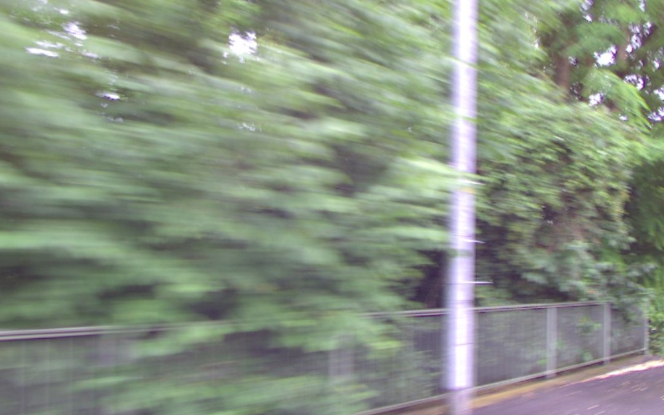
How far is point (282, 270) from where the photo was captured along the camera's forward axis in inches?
204

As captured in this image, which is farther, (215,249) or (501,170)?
(501,170)

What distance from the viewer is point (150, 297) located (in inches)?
161

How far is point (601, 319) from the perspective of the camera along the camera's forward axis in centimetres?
1043

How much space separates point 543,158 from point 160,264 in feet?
21.3

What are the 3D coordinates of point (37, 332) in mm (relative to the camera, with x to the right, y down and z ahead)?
(-1768, 717, 3767)

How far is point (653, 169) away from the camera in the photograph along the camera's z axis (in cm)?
1056

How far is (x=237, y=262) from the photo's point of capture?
489 centimetres

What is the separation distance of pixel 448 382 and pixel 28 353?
697cm

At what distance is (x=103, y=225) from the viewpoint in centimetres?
434

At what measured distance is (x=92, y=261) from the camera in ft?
14.2

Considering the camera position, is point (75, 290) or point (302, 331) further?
point (302, 331)

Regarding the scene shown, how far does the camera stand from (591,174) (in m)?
9.18

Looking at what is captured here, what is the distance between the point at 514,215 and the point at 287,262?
513 cm

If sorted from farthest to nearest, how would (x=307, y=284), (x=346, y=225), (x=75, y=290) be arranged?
(x=346, y=225) > (x=307, y=284) > (x=75, y=290)

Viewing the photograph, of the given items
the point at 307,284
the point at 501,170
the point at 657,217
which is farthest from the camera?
the point at 657,217

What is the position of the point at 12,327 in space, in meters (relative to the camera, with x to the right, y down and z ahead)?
(-1.92, 0.69, 3.75)

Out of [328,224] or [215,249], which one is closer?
[215,249]

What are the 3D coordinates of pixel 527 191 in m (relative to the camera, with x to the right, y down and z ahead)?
(2.59, -0.19, 9.12)

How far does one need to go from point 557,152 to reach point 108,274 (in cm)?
679

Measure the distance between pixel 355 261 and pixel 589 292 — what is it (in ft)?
18.8

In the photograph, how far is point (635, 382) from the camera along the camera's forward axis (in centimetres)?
888

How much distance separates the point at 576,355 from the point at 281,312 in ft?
21.2
